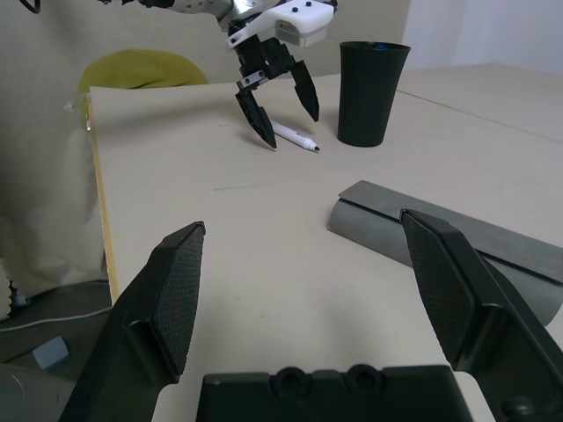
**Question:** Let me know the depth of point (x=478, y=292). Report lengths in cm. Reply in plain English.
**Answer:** Point (x=478, y=292) is at a depth of 8.0 cm.

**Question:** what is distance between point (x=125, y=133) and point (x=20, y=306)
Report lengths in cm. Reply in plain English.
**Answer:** The distance from point (x=125, y=133) to point (x=20, y=306) is 91.9 cm.

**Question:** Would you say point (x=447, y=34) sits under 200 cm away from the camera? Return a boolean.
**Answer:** True

